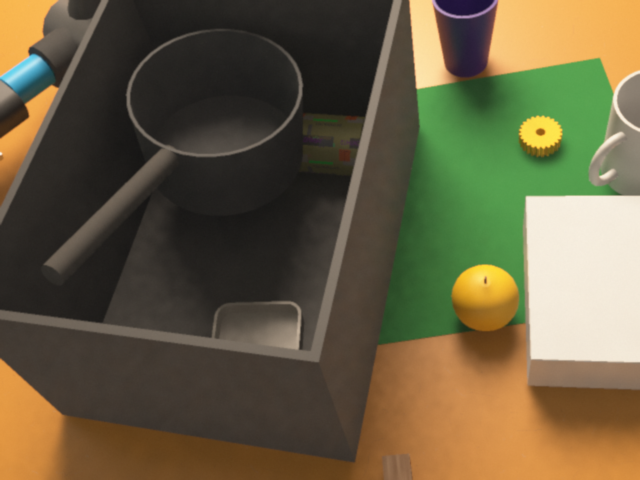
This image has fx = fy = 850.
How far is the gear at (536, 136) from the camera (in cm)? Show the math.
Physical size ~ 4.5 cm
Edges: (519, 136), (561, 136)
Size in pixels = 561 - 519 = 42 px
Distance from the camera = focal length * physical size / size in pixels = 850 * 4.5 / 42 = 91.1 cm
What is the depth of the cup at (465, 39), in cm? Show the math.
Physical size ~ 5.8 cm
Edges: (439, 39), (491, 39)
Size in pixels = 491 - 439 = 52 px
Distance from the camera = focal length * physical size / size in pixels = 850 * 5.8 / 52 = 94.8 cm
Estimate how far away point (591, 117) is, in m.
0.948
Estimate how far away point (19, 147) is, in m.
1.058
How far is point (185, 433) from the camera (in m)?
0.811
